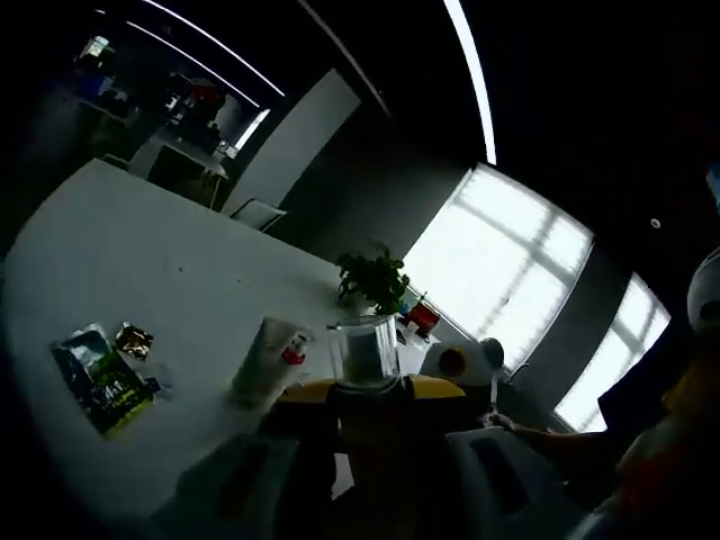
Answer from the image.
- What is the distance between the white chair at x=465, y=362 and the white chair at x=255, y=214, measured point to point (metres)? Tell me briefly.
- It comes to 1.374 m.
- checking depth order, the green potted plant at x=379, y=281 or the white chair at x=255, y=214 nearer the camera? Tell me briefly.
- The green potted plant, by the look of it.
